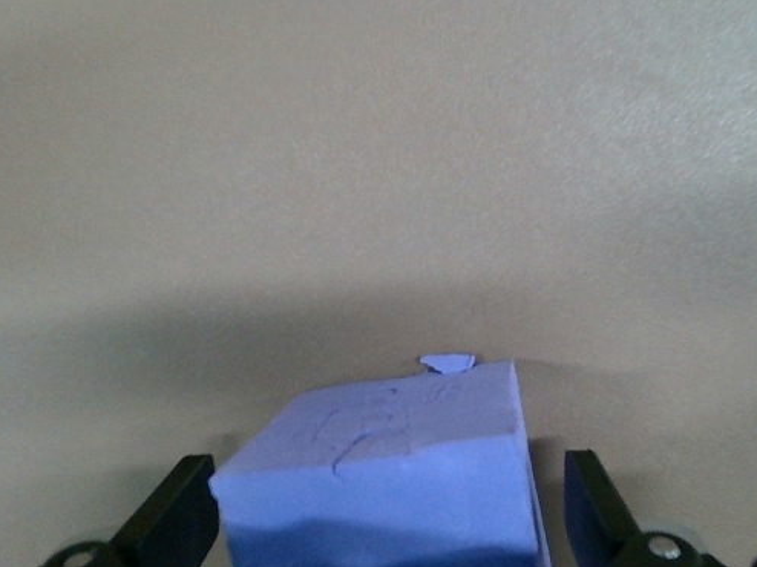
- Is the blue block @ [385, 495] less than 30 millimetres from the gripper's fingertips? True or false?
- false
